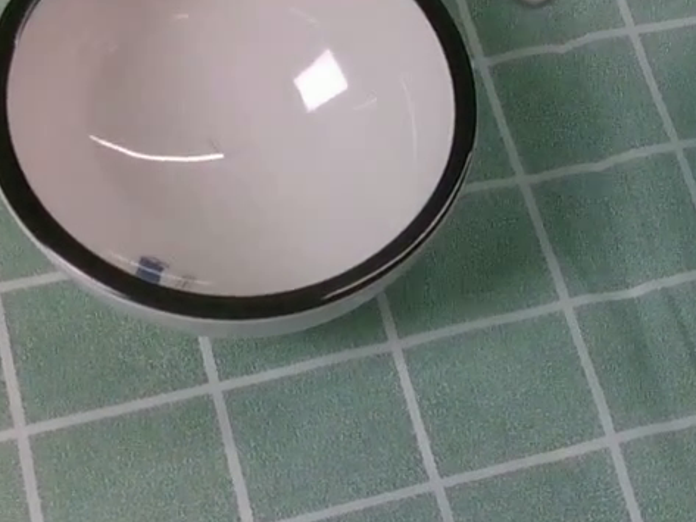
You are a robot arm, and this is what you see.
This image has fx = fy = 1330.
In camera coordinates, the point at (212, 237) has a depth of 32.2cm.
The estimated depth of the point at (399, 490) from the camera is 33.3cm.
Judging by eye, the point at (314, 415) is 34.0cm from the camera.
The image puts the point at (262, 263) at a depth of 31.7cm.
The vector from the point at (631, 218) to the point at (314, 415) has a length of 10.6cm.
